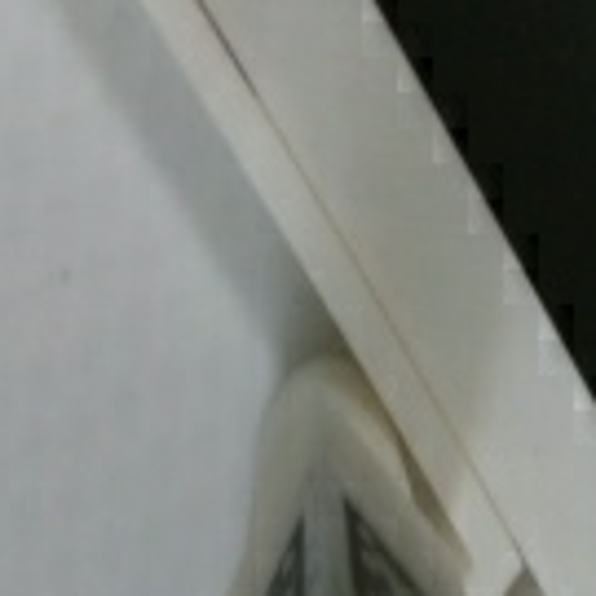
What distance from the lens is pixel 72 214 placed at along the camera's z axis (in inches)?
5.69

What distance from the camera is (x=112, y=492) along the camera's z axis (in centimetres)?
15.1

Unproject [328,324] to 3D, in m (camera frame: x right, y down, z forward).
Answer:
(0.007, 0.003, 0.146)

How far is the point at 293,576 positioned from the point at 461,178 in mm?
52

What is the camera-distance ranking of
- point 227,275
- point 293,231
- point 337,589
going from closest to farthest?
point 337,589
point 293,231
point 227,275

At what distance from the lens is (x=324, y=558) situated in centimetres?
8.1

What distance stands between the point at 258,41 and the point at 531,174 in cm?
6.4

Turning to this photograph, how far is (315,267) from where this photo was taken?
120 mm

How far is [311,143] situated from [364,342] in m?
0.021

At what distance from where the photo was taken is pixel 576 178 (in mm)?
146

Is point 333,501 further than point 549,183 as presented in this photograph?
No

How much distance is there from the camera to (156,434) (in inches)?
5.88

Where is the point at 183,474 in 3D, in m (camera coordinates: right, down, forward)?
(-0.025, 0.021, 0.150)

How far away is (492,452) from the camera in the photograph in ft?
0.403

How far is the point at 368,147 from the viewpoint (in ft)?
0.386

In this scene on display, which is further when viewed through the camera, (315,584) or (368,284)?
(368,284)

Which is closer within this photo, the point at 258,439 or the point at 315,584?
the point at 315,584

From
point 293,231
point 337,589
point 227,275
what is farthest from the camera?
point 227,275

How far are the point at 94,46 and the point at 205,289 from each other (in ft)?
0.112

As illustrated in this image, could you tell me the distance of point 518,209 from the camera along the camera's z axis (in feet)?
0.481

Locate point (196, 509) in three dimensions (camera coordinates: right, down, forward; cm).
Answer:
(-2.2, 2.6, 15.1)

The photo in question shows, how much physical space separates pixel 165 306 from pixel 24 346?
0.096ft

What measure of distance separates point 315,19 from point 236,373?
5.0cm
